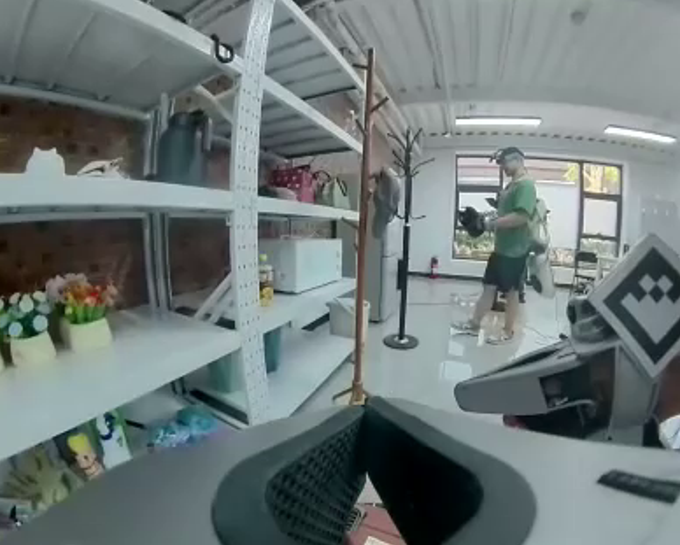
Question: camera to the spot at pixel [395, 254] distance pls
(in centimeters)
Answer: Approximately 272 cm.

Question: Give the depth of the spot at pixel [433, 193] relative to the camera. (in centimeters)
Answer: Approximately 487 cm.

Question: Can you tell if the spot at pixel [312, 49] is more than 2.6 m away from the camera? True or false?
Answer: False.

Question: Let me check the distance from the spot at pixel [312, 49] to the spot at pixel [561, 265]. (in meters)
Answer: Approximately 5.74 m.

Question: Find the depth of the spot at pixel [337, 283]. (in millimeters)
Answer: Approximately 1550 mm.

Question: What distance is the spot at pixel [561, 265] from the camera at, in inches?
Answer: Approximately 171 in.

